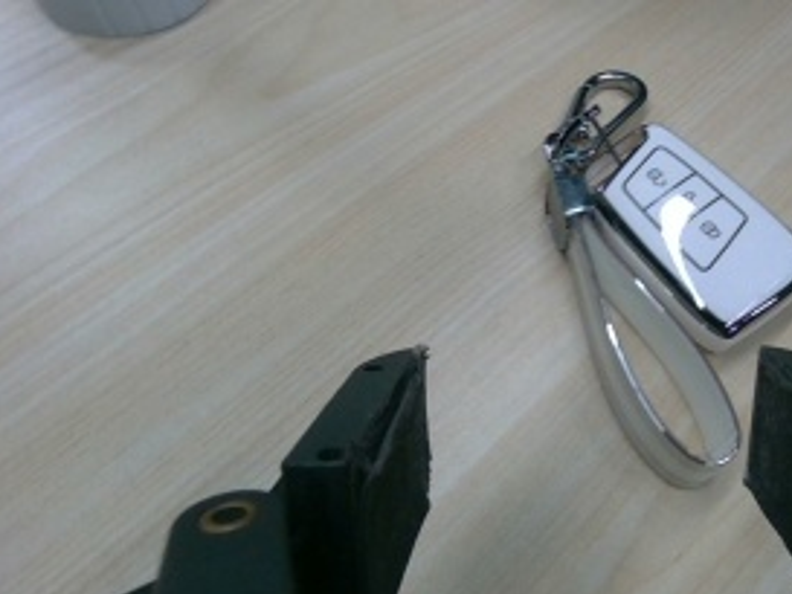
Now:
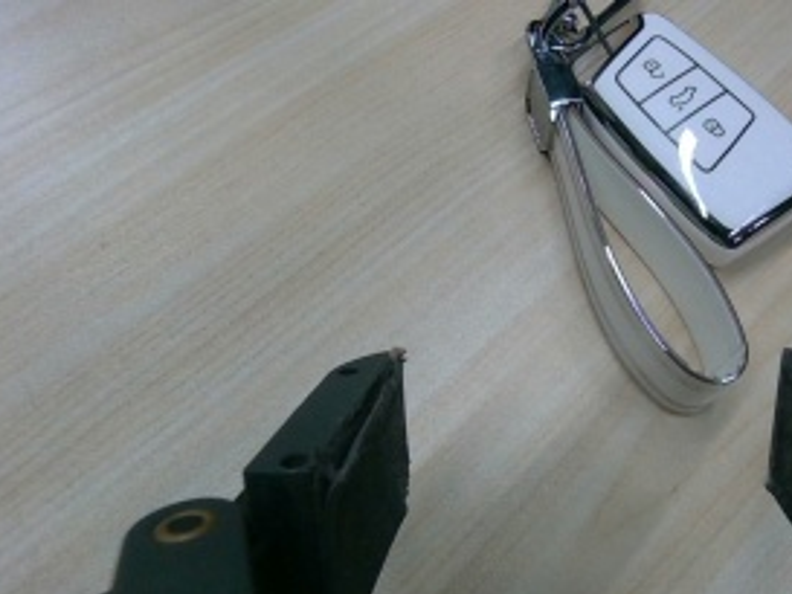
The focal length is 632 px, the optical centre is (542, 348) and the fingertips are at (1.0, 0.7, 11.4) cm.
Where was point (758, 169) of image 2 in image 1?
[750, 266]
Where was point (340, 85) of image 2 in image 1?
[384, 194]
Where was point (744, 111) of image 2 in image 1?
[737, 213]
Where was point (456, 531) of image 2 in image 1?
out of view
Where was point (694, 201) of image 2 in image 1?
[693, 297]
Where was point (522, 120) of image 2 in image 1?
[542, 221]
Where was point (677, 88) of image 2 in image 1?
[677, 194]
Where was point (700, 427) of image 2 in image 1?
[701, 499]
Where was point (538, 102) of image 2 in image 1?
[556, 208]
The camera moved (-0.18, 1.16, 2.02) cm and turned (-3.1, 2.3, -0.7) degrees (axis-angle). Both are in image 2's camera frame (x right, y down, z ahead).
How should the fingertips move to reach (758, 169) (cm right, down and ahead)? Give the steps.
Match in image 1: (750, 266)
Lens distortion: small
Corrected for the turn = (750, 266) rotated by (3.1, -2.3, 0.7) degrees = (725, 235)
Shift in y = 235 − 169 = 66 px
Pixels from centre = 235 − 348 = -113 px
Depth = (focal length × move down − pixels from centre × move ahead) ÷ shift = (632 × 1.16 − (-113) × 2.02) ÷ 66 = (733.12 − (-228.26)) ÷ 66 = 961.38 ÷ 66 = 14.6 cm
Right of the camera = (x − centre x) × depth ÷ focal length = (758 − 542) × 14.6 ÷ 632 = 5.0 cm
Down from the camera = (y − centre y) × depth ÷ focal length = (169 − 348) × 14.6 ÷ 632 = -4.1 cm
From the fingertips = (right, down, depth) − fingertips = (5.0, -4.1, 14.6) − (1.0, 0.7, 11.4) = (4.0, -4.8, 3.2) cm
Between the fingers? no
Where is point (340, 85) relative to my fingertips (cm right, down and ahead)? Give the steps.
Match in image 1: (384, 194)
Lens distortion: small
Corrected for the turn = (384, 194) rotated by (3.1, -2.3, 0.7) degrees = (356, 153)
Shift in y = 153 − 85 = 68 px
Pixels from centre = 153 − 348 = -195 px
Depth = (focal length × move down − pixels from centre × move ahead) ÷ shift = (632 × 1.16 − (-195) × 2.02) ÷ 68 = (733.12 − (-393.9)) ÷ 68 = 1127.02 ÷ 68 = 16.6 cm
Right of the camera = (x − centre x) × depth ÷ focal length = (340 − 542) × 16.6 ÷ 632 = -5.3 cm
Down from the camera = (y − centre y) × depth ÷ focal length = (85 − 348) × 16.6 ÷ 632 = -6.9 cm
From the fingertips = (right, down, depth) − fingertips = (-5.3, -6.9, 16.6) − (1.0, 0.7, 11.4) = (-6.3, -7.6, 5.2) cm
Between the fingers? no
